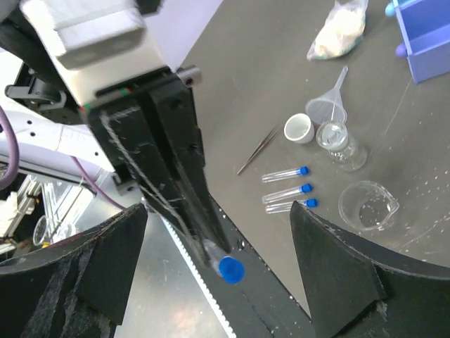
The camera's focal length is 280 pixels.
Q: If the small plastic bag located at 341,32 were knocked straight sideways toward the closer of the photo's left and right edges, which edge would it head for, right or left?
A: right
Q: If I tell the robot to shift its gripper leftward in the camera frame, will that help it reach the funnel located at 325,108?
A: no
